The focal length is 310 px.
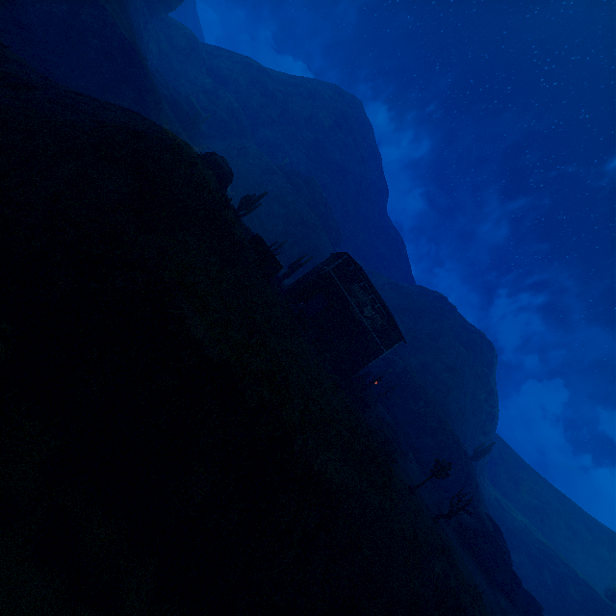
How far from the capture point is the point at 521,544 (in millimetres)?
55125

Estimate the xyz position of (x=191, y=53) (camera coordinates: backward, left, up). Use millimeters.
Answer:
(-73938, 28073, 61114)

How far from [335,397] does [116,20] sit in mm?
45772

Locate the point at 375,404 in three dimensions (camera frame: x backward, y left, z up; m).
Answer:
(-34.94, -7.70, -10.97)

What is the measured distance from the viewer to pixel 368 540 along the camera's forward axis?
13.8 meters

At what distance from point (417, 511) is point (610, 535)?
9227 cm

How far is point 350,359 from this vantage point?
29.6m

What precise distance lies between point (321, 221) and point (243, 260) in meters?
52.4

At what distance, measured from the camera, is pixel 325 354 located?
25.8m

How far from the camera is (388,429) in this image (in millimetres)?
34312

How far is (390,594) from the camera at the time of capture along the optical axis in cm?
1345

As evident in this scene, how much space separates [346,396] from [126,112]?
23.3m

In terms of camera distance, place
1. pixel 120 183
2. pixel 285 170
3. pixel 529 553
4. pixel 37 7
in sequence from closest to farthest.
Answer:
pixel 120 183 < pixel 37 7 < pixel 529 553 < pixel 285 170

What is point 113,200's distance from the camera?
13.5m

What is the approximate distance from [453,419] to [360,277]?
35.9 metres

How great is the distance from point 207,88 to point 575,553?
133 metres

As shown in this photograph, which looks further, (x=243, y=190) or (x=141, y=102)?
(x=243, y=190)

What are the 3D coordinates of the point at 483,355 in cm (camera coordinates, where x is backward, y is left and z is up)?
(-6862, -3914, -1062)

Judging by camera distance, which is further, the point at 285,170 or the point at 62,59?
the point at 285,170

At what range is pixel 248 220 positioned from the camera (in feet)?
173

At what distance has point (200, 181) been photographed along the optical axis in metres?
18.5

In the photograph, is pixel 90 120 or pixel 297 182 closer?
pixel 90 120

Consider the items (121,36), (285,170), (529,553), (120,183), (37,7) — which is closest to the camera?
(120,183)
